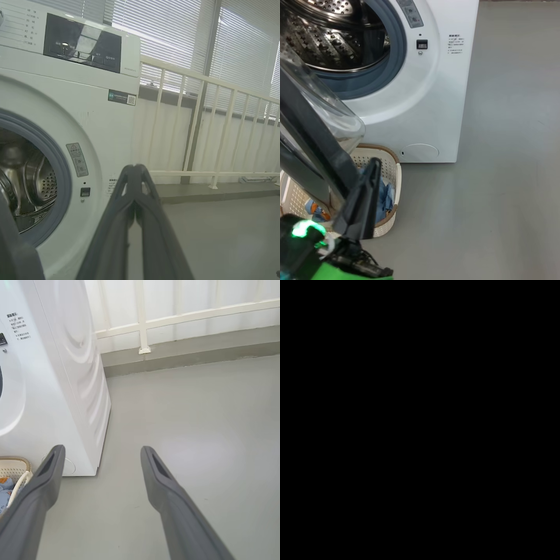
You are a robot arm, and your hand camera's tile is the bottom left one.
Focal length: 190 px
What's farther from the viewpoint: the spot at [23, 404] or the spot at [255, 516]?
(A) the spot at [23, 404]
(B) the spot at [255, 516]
B
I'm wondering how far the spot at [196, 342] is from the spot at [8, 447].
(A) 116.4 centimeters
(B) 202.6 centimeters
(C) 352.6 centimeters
A
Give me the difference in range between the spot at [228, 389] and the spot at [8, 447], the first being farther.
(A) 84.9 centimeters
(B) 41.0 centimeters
B
